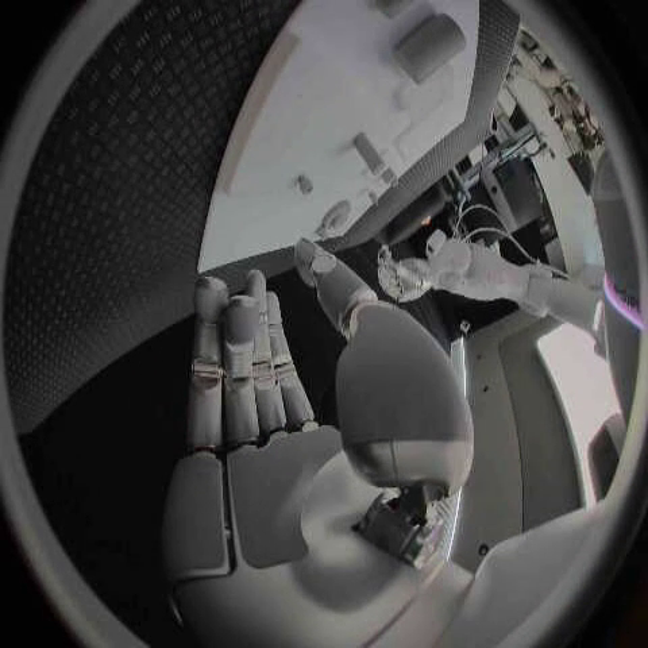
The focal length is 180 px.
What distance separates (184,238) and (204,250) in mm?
31

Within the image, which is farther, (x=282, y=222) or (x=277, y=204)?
(x=282, y=222)

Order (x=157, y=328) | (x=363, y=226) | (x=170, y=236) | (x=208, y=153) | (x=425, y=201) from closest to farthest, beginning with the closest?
(x=208, y=153), (x=170, y=236), (x=157, y=328), (x=363, y=226), (x=425, y=201)

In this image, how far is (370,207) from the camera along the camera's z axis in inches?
16.83

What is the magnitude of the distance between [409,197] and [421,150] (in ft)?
1.219

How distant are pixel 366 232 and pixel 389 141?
0.523 metres

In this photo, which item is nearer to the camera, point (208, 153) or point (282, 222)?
point (208, 153)

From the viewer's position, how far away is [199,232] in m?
0.152

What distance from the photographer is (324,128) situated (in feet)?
0.404

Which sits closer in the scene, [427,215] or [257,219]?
[257,219]

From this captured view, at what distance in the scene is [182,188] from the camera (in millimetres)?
101

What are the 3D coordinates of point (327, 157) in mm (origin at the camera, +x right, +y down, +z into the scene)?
(9, -140, 162)

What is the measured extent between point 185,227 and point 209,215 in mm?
25

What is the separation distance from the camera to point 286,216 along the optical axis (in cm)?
23.3

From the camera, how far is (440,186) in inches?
41.28

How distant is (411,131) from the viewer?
0.620ft

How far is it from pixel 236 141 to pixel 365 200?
1.055ft

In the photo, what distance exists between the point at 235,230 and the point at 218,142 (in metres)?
0.097

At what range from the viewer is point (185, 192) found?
0.106m

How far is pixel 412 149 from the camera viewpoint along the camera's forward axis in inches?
9.65

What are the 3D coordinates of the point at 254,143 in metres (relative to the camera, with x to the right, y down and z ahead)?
(-0.043, -0.098, 0.096)

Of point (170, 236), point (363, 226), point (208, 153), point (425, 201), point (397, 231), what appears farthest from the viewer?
point (397, 231)

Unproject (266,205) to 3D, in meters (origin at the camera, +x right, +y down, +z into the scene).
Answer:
(-0.059, -0.107, 0.185)
